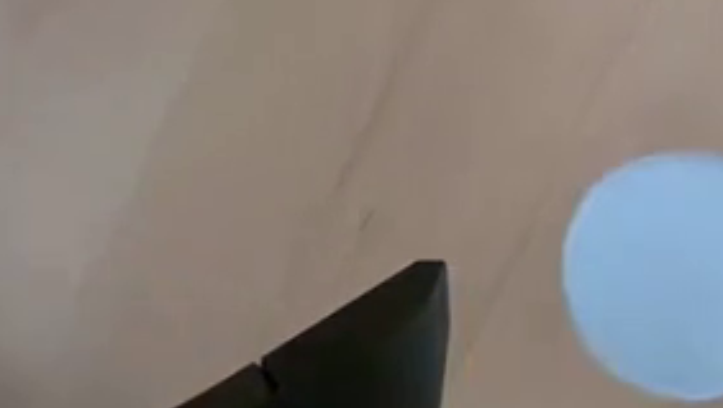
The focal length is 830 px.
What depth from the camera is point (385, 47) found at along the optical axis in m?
0.210

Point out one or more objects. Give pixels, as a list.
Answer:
- pill bottle [688, 273]

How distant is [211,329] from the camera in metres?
0.222

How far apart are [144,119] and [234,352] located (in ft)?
0.210

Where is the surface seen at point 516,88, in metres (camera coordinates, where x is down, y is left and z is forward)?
(-0.029, -0.038, 0.201)

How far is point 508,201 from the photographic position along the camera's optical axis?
0.662 feet

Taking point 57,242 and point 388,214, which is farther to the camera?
point 57,242

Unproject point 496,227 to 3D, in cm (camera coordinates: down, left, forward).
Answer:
(0.6, -3.3, 20.3)

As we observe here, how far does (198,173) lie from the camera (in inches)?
8.78

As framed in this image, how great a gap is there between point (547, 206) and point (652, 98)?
0.037 meters

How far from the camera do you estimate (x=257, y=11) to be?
0.219 meters

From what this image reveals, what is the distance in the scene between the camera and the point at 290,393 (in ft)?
0.236

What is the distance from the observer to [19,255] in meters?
0.236

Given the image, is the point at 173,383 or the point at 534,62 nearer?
the point at 534,62

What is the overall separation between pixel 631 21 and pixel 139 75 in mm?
127

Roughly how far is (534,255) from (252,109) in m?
0.081

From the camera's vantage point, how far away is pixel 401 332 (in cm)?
8.5

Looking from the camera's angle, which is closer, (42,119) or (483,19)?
(483,19)
